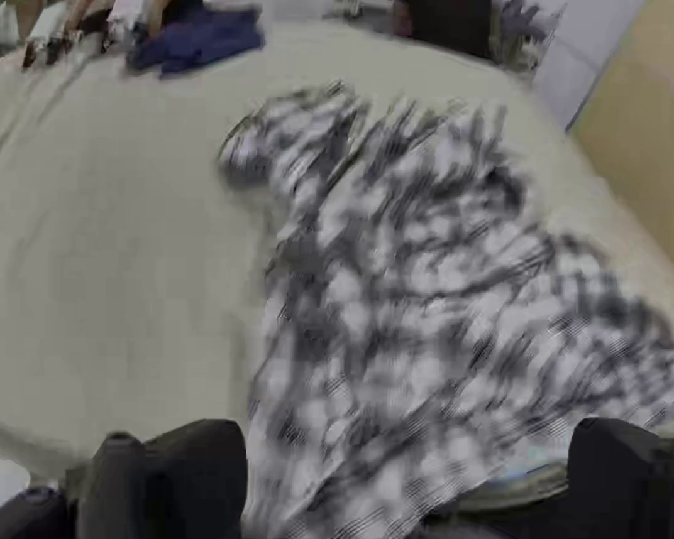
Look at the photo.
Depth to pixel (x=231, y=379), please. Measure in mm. 272 millimetres
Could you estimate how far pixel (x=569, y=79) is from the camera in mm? 1476 millimetres
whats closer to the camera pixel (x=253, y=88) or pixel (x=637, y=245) pixel (x=637, y=245)
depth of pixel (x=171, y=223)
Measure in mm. 384 millimetres
